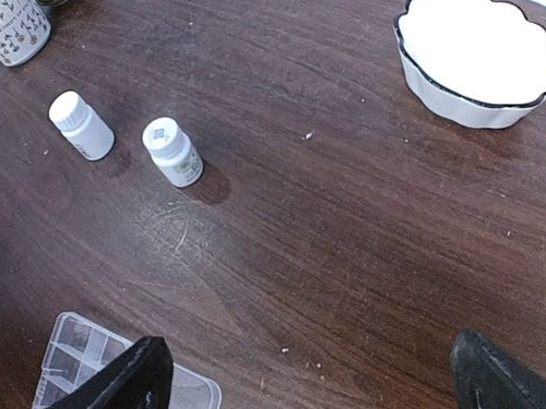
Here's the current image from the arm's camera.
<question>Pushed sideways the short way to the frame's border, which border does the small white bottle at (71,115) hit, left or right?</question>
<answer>Left.</answer>
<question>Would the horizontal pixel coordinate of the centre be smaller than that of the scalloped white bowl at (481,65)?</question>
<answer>Yes.</answer>
